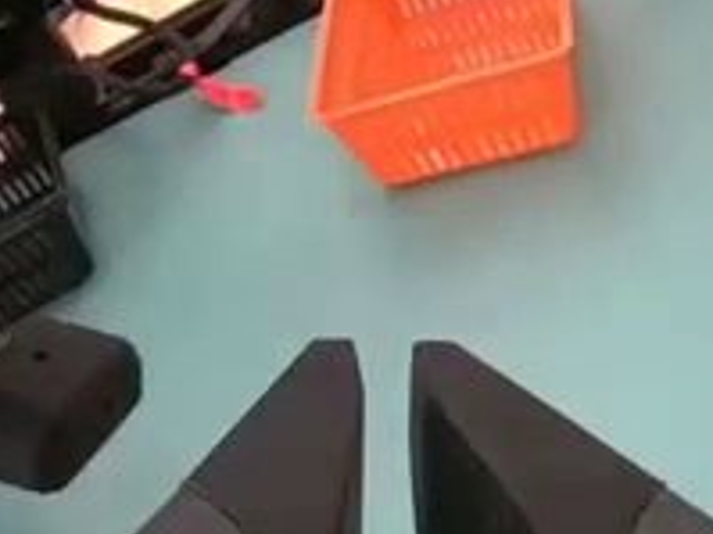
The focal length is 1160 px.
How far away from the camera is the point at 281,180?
553 millimetres

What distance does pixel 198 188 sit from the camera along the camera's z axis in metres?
0.57

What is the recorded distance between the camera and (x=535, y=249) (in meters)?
0.46

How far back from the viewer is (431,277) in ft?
1.55

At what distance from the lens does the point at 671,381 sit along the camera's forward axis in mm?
398

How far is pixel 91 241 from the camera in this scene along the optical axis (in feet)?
1.89

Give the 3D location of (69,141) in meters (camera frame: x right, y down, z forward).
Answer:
(-0.163, -0.071, 0.643)

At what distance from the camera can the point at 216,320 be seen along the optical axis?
502 millimetres

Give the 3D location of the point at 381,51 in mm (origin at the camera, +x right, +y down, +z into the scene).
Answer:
(11, -106, 565)

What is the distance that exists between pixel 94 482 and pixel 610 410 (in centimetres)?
20.5

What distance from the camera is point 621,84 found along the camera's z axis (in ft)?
1.67

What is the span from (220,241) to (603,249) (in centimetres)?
18.1

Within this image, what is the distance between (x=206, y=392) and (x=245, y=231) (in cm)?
9.3

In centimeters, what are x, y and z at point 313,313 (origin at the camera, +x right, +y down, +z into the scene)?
(-1.9, 1.8, 48.3)

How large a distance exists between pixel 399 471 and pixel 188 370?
11.6cm

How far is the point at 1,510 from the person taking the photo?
0.47 m

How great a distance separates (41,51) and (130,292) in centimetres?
16.3
